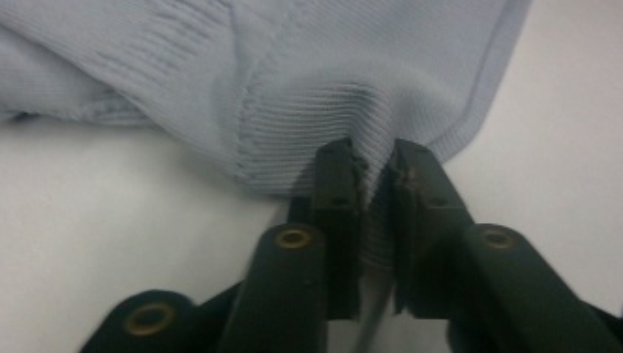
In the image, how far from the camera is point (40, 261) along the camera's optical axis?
11.7 cm

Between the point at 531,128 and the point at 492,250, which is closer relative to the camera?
the point at 492,250

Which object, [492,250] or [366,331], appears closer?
[492,250]

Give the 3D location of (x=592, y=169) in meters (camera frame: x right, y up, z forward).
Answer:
(0.080, 0.002, 0.112)

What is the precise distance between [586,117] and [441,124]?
0.054 m

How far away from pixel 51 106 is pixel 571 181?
0.445 ft

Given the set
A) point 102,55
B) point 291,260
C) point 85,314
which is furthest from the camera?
point 85,314

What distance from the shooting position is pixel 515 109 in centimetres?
11.9

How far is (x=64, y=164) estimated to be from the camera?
12.6cm

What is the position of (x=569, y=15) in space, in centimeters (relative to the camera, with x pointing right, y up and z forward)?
(8.6, 5.3, 12.8)

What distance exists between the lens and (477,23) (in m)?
0.105

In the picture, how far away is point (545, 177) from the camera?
11.2 cm

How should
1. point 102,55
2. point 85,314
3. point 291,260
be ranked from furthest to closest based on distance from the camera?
point 85,314 → point 102,55 → point 291,260

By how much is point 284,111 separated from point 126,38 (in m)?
0.039

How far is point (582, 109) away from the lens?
0.386 ft

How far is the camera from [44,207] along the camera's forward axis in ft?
0.400

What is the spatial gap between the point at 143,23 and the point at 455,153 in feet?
0.266

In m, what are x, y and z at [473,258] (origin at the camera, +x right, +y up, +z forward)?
(0.026, -0.013, 0.065)

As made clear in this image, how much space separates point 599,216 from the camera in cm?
10.8

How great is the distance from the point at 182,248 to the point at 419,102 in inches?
2.91

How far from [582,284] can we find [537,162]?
34 millimetres

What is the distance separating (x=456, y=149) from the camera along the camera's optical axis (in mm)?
102

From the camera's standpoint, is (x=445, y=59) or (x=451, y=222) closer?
(x=451, y=222)
